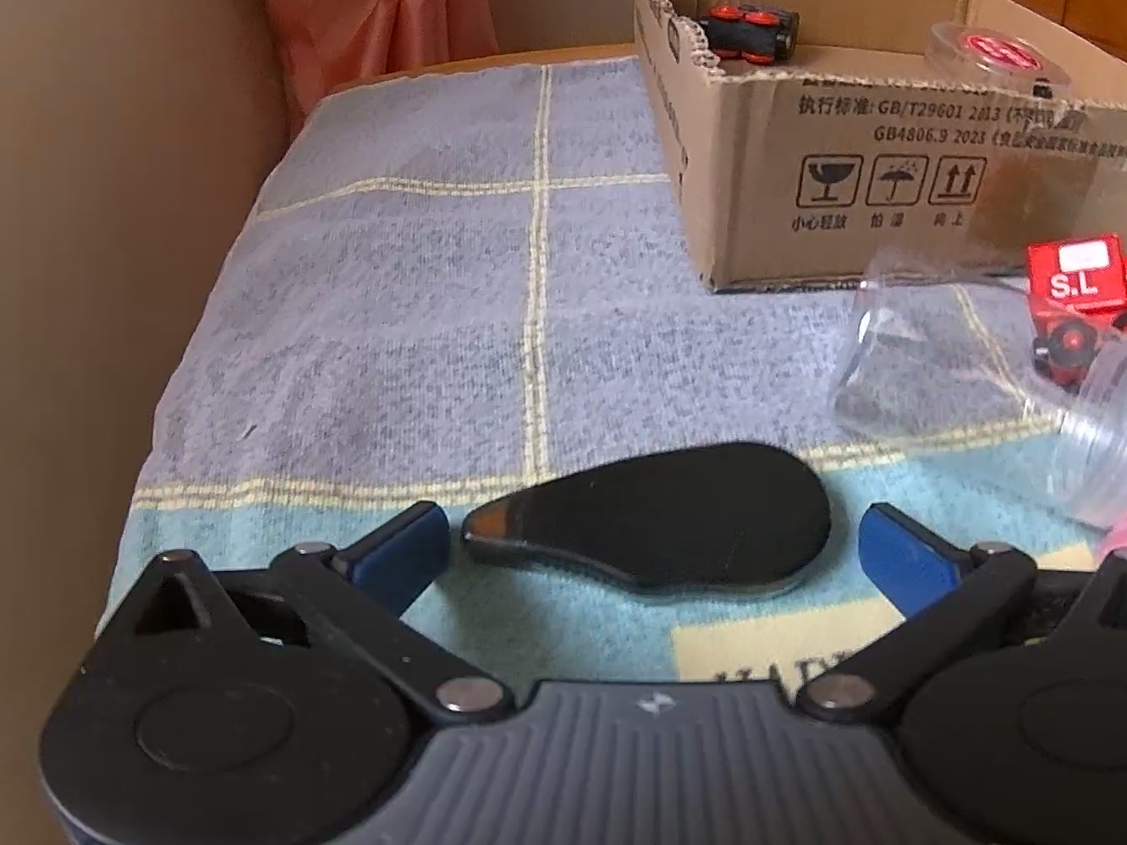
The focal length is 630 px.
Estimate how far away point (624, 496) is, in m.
0.147
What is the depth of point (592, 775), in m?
0.045
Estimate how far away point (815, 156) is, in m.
0.177
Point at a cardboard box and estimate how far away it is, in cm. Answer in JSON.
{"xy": [917, 189], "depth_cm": 19.0}
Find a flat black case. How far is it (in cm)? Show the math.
Position in the image: (655, 536)
Edge pixels: (462, 524), (831, 516)
Span in the image = √((831 − 462)² + (524 − 516)²) = 369 px
Actual span ≈ 8.8 cm
Distance from the camera = focal length × actual span / span in the image = 630 × 8.8 / 369 = 15.0 cm
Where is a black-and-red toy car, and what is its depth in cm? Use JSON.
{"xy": [752, 33], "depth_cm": 32.6}
